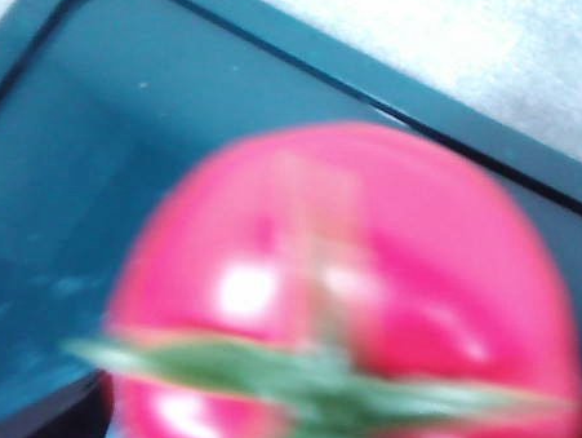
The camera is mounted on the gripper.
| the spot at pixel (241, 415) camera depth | 2.9 inches |
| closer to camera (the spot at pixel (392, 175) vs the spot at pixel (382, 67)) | the spot at pixel (392, 175) |
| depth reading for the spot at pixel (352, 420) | 2.8 inches |
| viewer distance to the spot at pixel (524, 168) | 5.5 inches |
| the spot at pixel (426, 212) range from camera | 3.2 inches |
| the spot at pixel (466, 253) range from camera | 3.1 inches |
